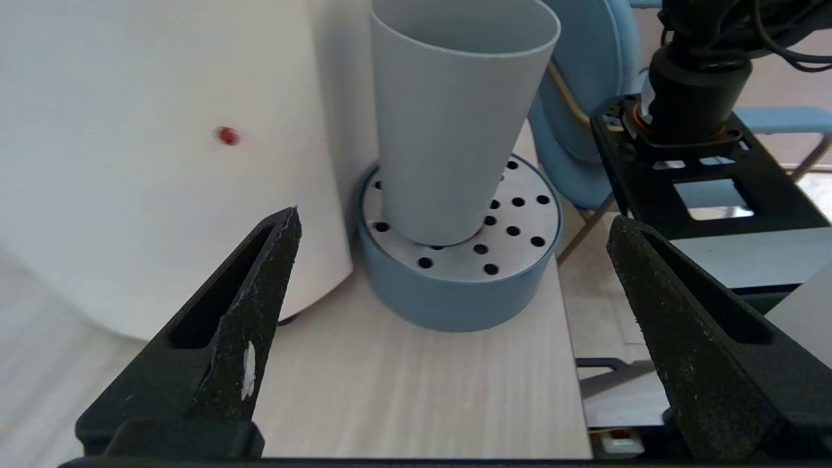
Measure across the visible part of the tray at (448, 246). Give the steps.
True size ≈ 11.2 cm
Edge pixels: (364, 255), (558, 236)
Apparent size = √((558 − 364)² + (255 − 236)²) = 195 px
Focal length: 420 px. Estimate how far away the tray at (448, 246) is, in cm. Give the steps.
Depth = focal length × true size / apparent size = 420 × 11.2 / 195 = 24.1 cm
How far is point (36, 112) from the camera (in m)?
0.14
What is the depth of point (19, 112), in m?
0.14
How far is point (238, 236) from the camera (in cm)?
19.2
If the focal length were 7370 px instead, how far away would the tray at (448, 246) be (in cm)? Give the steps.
Depth = focal length × true size / apparent size = 7370 × 11.2 / 195 = 423.3 cm
